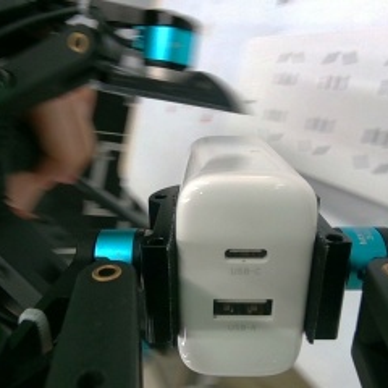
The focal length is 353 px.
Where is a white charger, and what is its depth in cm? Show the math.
Pixel: (244, 267)
Edge pixels: (178, 256), (311, 256)
Span in pixels = 311 − 178 = 133 px
Physical span ≈ 3.0 cm
Distance = focal length × physical span ÷ span in pixels = 353 × 3.0 ÷ 133 = 8.0 cm
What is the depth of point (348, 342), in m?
0.210
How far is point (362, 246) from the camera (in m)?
0.084
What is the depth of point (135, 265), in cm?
8.3
